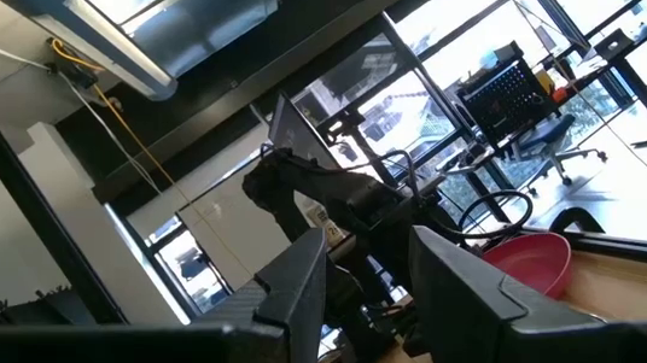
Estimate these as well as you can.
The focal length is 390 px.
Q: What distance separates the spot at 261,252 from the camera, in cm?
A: approx. 348.5cm
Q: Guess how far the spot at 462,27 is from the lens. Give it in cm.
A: approx. 353.3cm
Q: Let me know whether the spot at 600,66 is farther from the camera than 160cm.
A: yes
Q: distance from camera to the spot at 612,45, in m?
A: approx. 2.464m
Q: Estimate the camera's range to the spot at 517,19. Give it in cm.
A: approx. 357.0cm
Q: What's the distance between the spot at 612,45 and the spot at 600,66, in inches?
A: approx. 6.7in
